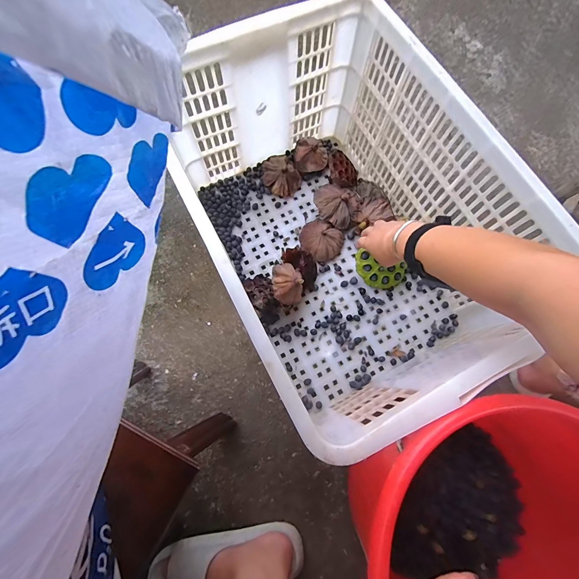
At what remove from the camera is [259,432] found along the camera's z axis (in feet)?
1.879

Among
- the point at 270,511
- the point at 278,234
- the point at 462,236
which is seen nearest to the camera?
the point at 462,236

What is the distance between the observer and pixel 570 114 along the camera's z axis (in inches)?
32.22

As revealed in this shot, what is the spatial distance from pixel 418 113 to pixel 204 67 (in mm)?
350

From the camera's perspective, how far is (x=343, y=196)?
64.3cm

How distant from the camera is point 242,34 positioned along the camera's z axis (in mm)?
456

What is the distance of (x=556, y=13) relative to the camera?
95.6 cm

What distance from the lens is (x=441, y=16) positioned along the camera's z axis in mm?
915

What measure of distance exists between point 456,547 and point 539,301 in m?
0.455

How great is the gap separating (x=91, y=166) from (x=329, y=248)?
1.864ft

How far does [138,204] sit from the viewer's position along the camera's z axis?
126 millimetres

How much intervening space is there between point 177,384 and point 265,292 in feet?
0.825

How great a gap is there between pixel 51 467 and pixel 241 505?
0.527 metres

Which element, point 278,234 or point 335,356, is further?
point 278,234

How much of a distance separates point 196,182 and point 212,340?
1.158ft

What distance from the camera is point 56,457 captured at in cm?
12.3

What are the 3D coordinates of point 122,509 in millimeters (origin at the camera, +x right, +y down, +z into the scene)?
(-204, 269, 371)

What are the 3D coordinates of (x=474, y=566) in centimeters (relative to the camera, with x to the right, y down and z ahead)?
(27.8, 41.5, 45.5)

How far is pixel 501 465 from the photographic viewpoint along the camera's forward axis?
1.554 feet

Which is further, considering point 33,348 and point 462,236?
point 462,236

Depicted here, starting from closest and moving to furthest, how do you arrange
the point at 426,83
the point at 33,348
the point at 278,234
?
the point at 33,348 < the point at 426,83 < the point at 278,234

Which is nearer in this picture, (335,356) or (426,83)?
(426,83)

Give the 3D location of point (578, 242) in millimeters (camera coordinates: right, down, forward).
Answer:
(357, -58, 374)
